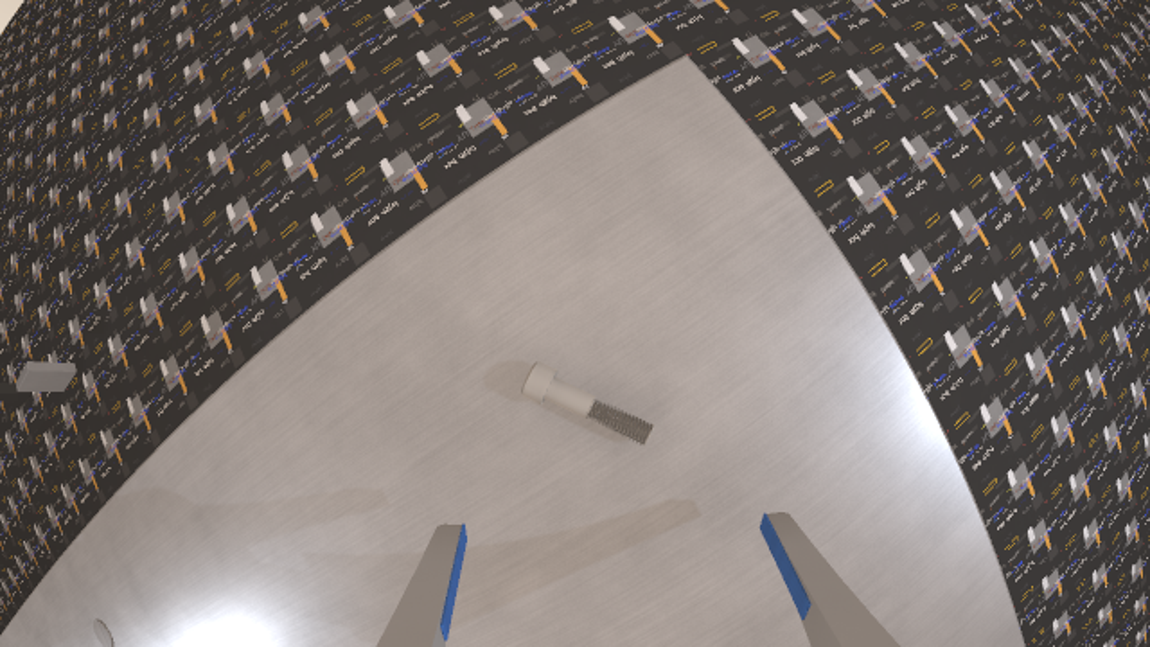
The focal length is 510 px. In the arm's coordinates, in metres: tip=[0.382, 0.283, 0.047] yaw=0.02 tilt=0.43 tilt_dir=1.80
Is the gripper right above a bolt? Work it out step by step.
Bolt: at (581, 403)
Going straight down, the gripper lands at: (617, 510)
Offset right in the image ≈ -0.011 m
Offset up in the image ≈ 0.037 m
Image right, in the arm's axes = (cos(yaw), sin(yaw)) = (cos(0.02), sin(0.02)) = (1.000, 0.020)
Image up, in the arm's axes = (-sin(yaw), cos(yaw)) = (-0.020, 1.000)
Move = offset right × image right + offset up × image up = -0.011 × (1.000, 0.020) + 0.037 × (-0.020, 1.000) = (-0.012, 0.037) m
New position = tip + move = (0.382, 0.283) + (-0.012, 0.037) = (0.370, 0.320) m
Distance to move = √((-0.012)² + 0.037²) = 0.039 m
Lined up (within 0.02 m)? 0.039 ≥ 0.02, so no
